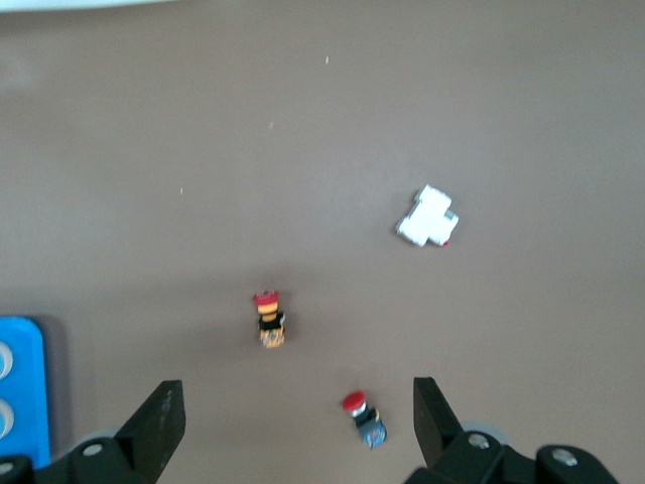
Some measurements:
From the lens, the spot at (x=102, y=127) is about 584 millimeters away.
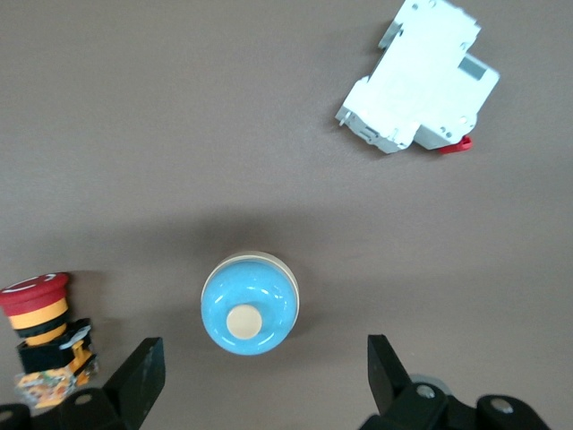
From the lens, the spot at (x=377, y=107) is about 188 millimeters away.
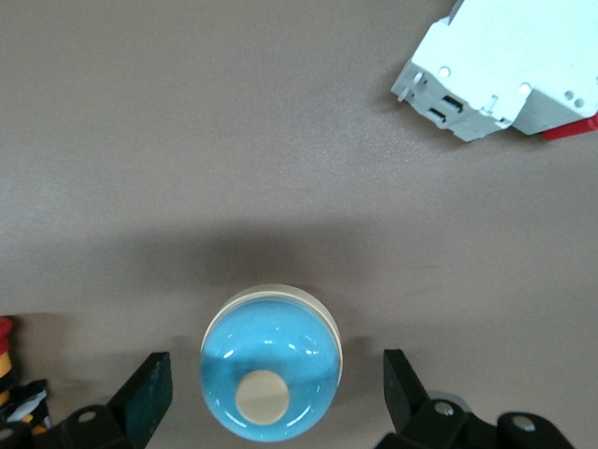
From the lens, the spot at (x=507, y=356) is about 167 millimeters away.
